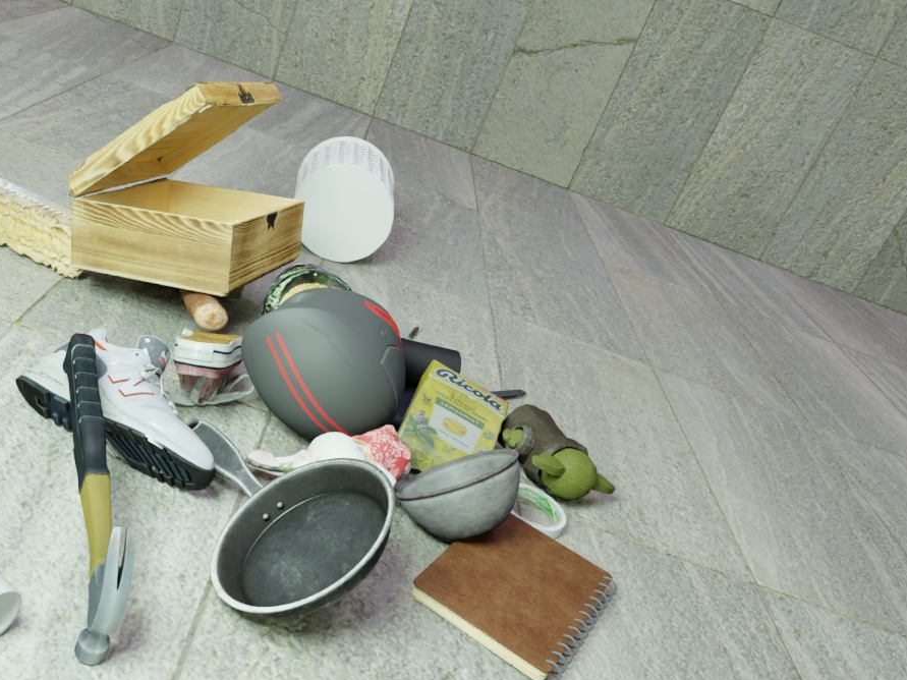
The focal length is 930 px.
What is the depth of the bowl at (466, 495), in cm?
104.8
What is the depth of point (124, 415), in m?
0.943
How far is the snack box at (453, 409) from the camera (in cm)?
119.4
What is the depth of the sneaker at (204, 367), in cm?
112.9
